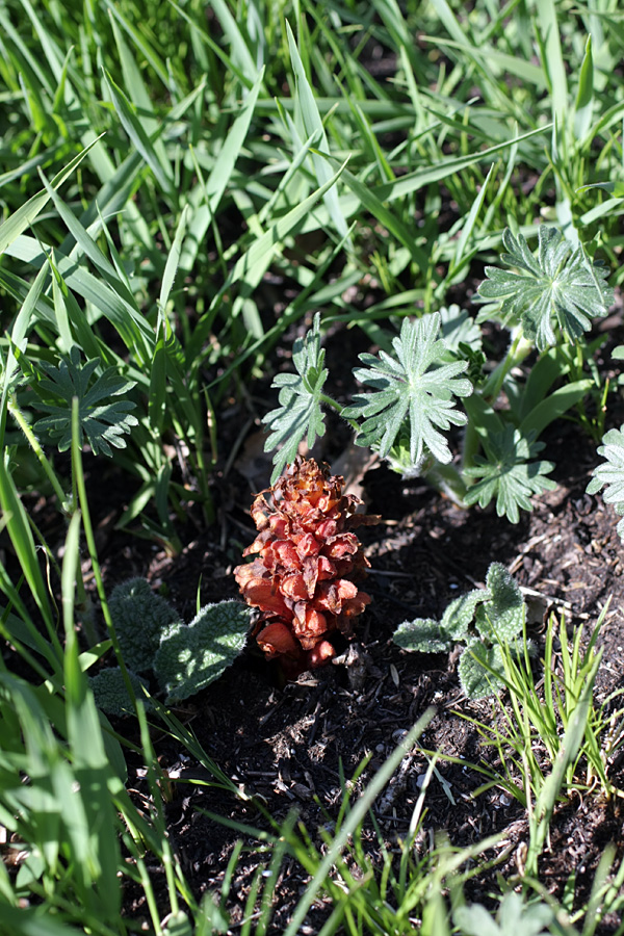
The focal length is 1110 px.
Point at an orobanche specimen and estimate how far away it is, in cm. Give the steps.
Position in the image: (305, 566)
Opposite edges: (294, 676), (311, 460)
Size in the image = √((311 - 294)² + (676 - 460)²) = 217 px
Real size ≈ 7.6 cm
Distance from the camera = focal length × real size / size in the image = 1110 × 7.6 / 217 = 38.9 cm
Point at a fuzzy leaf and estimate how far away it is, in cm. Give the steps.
Position in the image: (297, 401)
Opposite edges: (273, 483), (318, 314)
Size in the image = √((318 - 273)² + (483 - 314)²) = 175 px
Real size ≈ 6.2 cm
Distance from the camera = focal length × real size / size in the image = 1110 × 6.2 / 175 = 39.3 cm
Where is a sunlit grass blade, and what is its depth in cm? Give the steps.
Position in the image: (315, 128)
Opposite edges: (286, 22), (342, 236)
Size in the image = √((342 - 286)² + (236 - 22)²) = 221 px
Real size ≈ 8.4 cm
Distance from the camera = focal length × real size / size in the image = 1110 × 8.4 / 221 = 42.2 cm
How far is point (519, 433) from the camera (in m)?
0.419
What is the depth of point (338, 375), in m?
0.501
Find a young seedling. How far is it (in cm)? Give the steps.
Position in the image: (473, 631)
Opposite edges: (410, 651), (521, 593)
Size in the image = √((521 - 410)² + (651 - 593)²) = 125 px
Real size ≈ 4.5 cm
Distance from the camera = focal length × real size / size in the image = 1110 × 4.5 / 125 = 40.0 cm
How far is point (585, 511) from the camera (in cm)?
44.0
